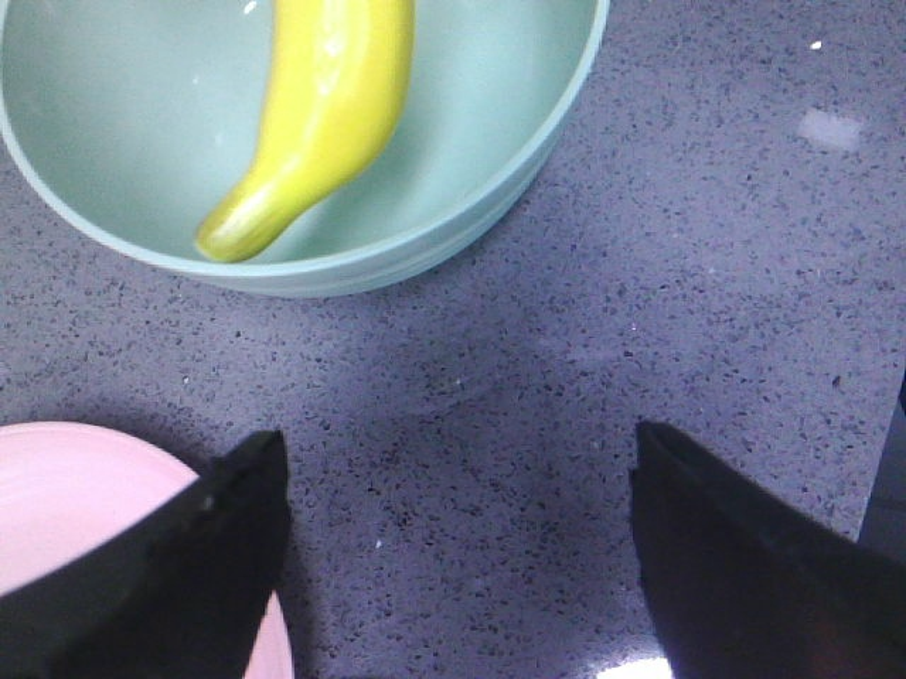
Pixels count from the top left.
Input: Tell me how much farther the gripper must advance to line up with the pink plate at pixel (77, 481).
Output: Around 12.2 cm to go.
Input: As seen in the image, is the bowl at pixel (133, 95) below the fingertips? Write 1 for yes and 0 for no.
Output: 0.
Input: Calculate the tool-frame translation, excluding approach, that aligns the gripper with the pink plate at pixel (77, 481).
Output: The gripper should go 13.4 cm to the left and 7.5 cm down.
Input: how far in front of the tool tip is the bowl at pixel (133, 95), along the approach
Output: It's 17.3 cm.
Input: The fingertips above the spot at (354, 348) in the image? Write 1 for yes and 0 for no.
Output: 0.
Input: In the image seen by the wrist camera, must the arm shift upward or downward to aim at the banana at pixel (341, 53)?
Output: Up, in the camera frame.
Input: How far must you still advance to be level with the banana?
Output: Roughly 12.2 cm.
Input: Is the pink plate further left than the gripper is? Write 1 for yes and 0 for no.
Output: 1
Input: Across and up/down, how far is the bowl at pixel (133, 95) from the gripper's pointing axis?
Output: Aligning the claw with the bowl at pixel (133, 95) in the gripper's frame takes 11.4 cm to the left and 5.6 cm up.
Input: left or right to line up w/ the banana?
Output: My answer: left.
